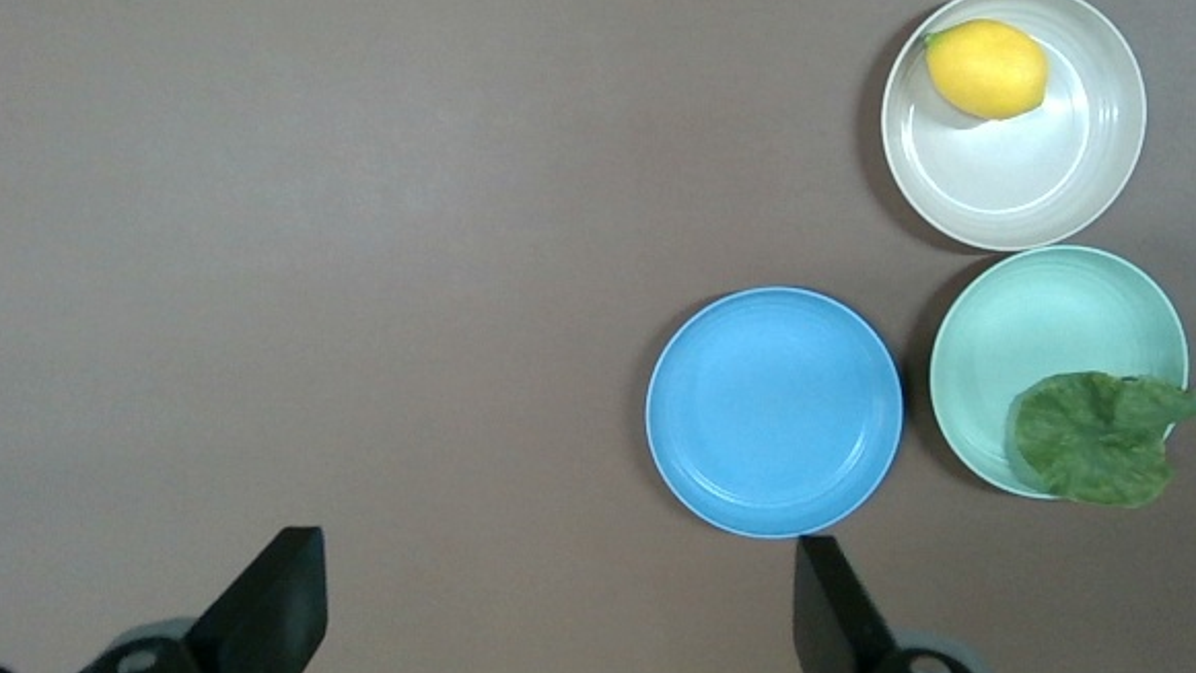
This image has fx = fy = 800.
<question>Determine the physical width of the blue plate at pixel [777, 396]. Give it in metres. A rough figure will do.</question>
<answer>0.20 meters</answer>
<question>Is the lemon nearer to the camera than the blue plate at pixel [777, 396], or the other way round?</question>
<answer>I'd say the lemon.</answer>
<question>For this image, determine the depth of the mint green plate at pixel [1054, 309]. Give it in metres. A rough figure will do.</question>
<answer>Its depth is about 0.62 meters.</answer>
